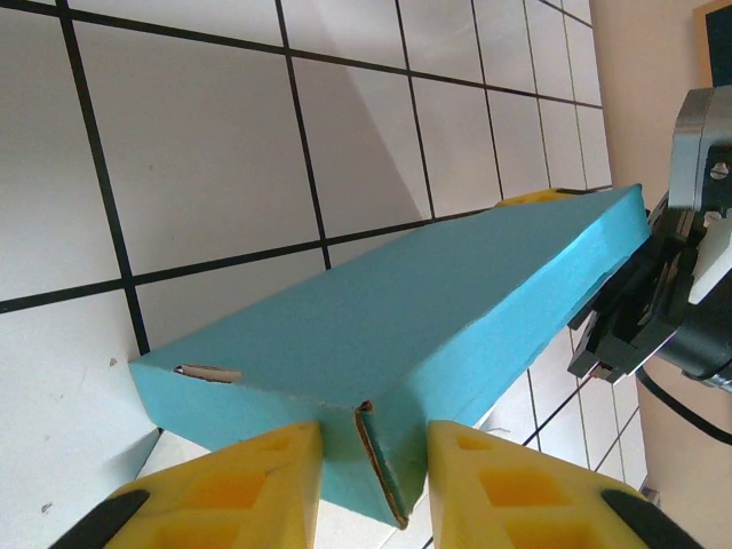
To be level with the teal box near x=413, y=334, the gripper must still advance 2.5 cm.
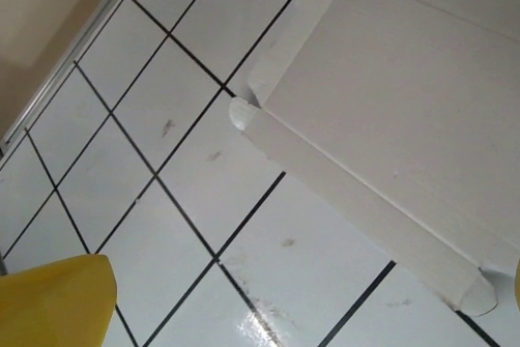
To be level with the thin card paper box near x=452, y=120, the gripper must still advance 16.6 cm.
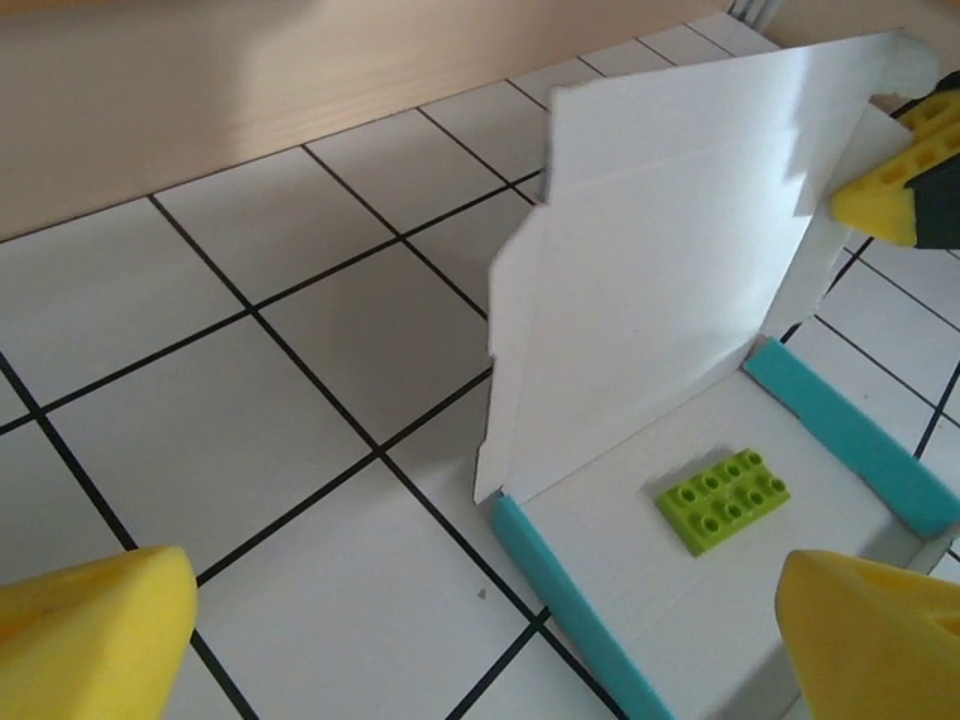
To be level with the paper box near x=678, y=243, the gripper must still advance 15.1 cm.
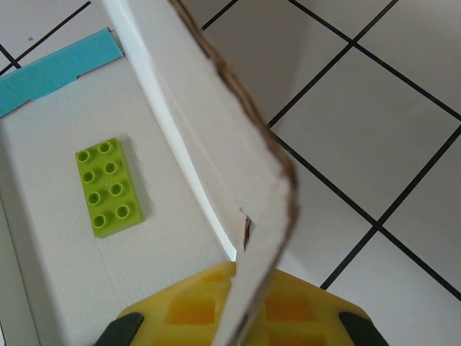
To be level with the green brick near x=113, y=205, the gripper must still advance 10.7 cm.
